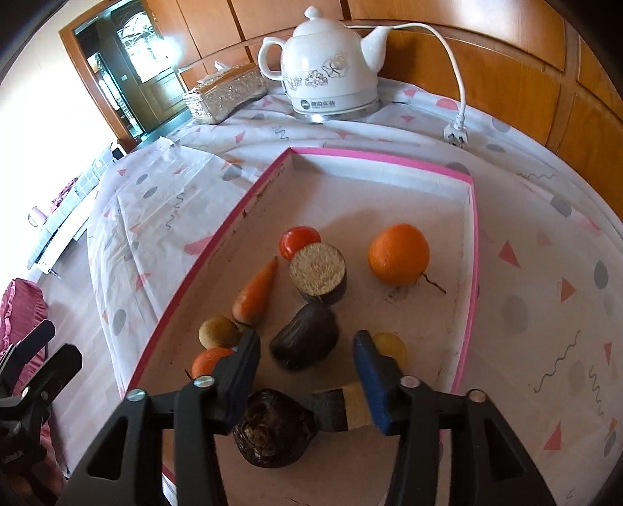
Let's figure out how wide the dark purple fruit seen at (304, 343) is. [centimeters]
about 4 cm
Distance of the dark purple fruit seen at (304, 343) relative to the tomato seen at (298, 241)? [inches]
about 3 in
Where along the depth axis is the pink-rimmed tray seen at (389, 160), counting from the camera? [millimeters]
about 191 mm
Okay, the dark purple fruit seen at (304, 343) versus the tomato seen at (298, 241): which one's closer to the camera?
the dark purple fruit
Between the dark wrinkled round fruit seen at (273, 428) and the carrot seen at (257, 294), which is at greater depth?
the carrot
